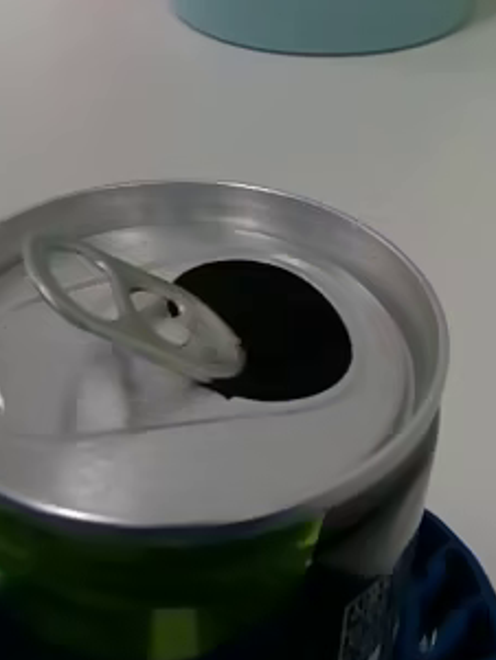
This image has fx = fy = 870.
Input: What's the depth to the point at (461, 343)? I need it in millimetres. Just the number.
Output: 232
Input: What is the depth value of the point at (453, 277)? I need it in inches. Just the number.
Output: 10.0
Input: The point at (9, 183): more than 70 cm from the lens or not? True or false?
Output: false
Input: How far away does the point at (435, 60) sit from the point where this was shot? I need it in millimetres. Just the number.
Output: 362
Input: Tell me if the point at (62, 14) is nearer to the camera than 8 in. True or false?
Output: false
